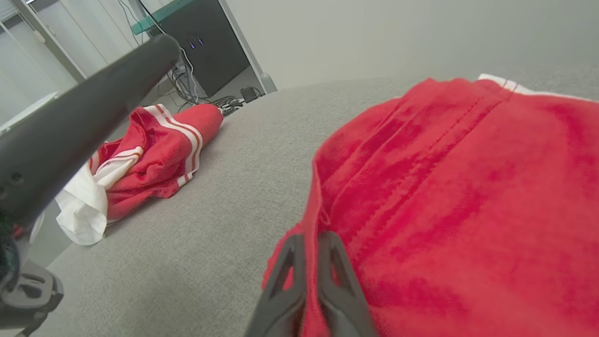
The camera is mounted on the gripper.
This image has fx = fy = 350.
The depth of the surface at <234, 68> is 2458 mm.
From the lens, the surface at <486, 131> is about 127 mm away.
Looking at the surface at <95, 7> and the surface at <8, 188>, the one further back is the surface at <95, 7>.
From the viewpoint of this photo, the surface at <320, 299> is 75 mm away.
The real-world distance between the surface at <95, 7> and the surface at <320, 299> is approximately 3477 mm.
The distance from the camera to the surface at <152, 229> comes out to 312 mm.
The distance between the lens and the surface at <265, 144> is 350 mm.
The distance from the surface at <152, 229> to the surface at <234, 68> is 2284 mm.
